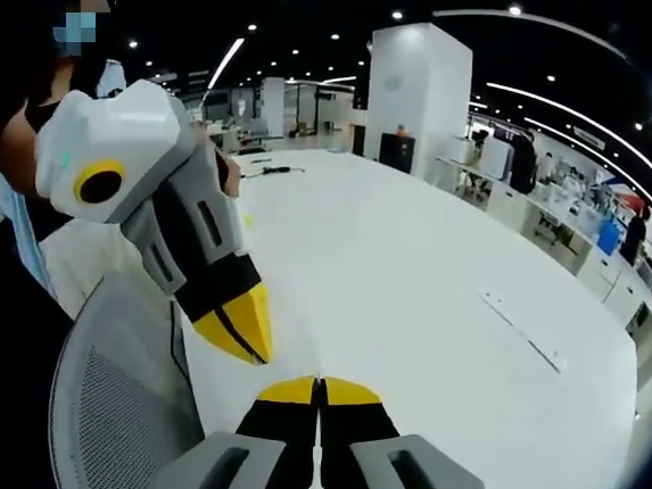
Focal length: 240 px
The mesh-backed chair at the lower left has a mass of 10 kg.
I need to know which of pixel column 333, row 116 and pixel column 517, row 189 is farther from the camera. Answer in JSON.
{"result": "pixel column 333, row 116"}
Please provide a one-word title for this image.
Workspace
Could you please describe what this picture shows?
A wide-angle view shows yellow-tipped grippers at a broad, mostly empty white table in a large room with a dark ceiling, a white pillar and people in the background.
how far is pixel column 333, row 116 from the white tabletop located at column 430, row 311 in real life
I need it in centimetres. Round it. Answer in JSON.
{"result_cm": 743}
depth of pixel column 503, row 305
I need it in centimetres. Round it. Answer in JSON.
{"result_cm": 45}
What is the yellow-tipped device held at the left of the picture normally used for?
It is a gripper, normally used for grasping and picking up objects.
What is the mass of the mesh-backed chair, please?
10 kg
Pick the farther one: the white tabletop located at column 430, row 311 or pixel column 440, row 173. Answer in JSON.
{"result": "pixel column 440, row 173"}
